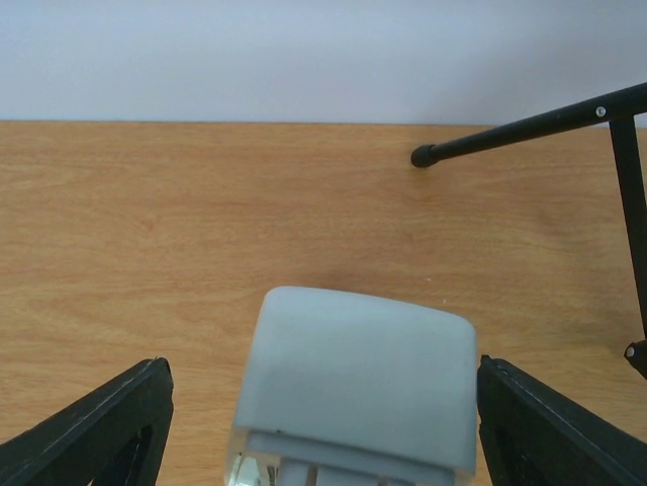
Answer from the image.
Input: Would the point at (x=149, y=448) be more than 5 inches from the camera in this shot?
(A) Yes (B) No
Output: (B) No
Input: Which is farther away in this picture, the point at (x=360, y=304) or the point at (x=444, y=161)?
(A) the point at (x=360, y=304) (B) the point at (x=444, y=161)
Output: (B) the point at (x=444, y=161)
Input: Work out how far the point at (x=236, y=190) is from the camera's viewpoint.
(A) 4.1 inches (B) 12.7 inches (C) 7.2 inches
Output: (B) 12.7 inches
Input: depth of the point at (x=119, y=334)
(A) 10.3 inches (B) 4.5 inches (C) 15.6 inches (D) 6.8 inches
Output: (A) 10.3 inches
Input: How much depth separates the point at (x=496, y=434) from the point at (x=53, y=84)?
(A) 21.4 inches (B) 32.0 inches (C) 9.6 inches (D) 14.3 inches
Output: (C) 9.6 inches
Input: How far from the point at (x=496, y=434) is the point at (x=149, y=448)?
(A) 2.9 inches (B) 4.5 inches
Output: (A) 2.9 inches
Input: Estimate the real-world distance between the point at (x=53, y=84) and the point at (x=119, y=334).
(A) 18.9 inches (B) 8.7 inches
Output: (B) 8.7 inches
